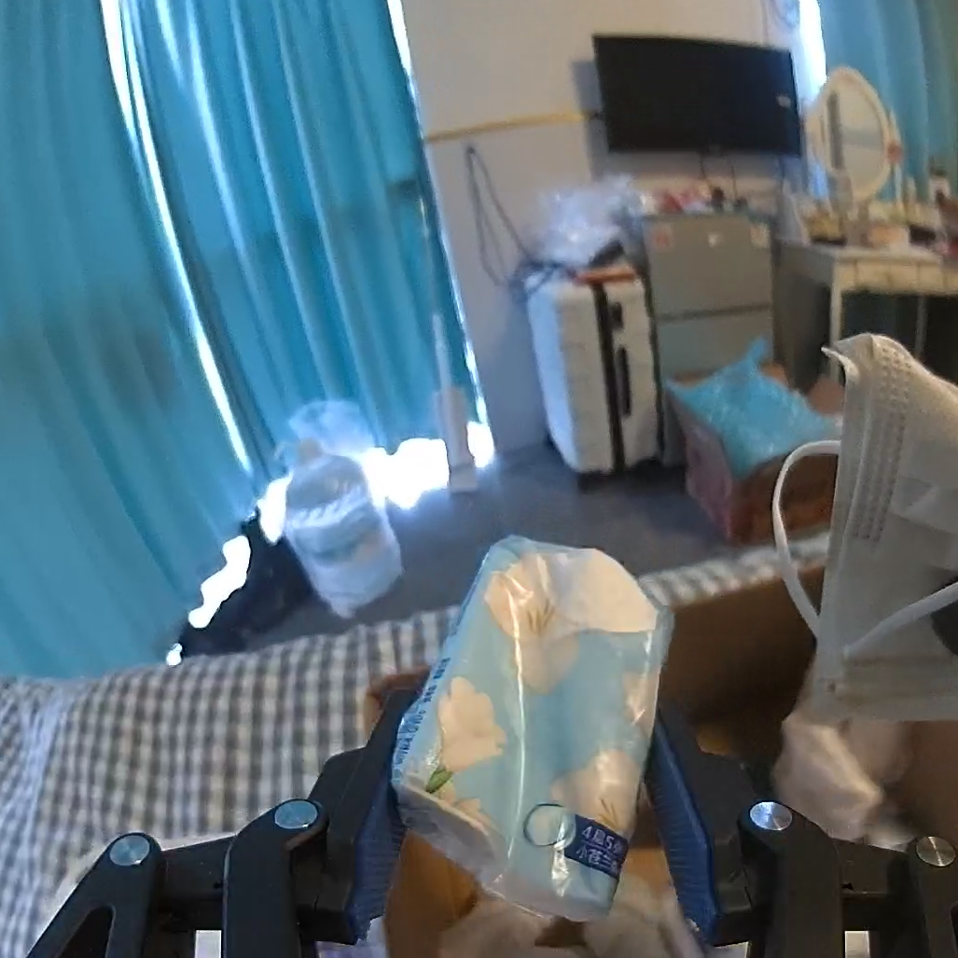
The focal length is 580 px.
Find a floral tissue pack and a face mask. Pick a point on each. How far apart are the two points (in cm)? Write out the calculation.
Floral tissue pack: at (521, 748), depth: about 9.7 cm
Face mask: at (941, 512), depth: about 8.5 cm
Difference across the image: about 8.7 cm
Depth difference = 9.7 - 8.5 = 1.2 cm
Straight-line distance = sqrt(difference across the image^2 + depth difference^2) = sqrt(8.7^2 + 1.2^2) = 8.8 cm
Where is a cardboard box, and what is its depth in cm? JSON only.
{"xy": [739, 651], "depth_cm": 24.9}
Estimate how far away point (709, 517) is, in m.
1.58
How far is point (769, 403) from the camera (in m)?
1.29
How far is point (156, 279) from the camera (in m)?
1.39
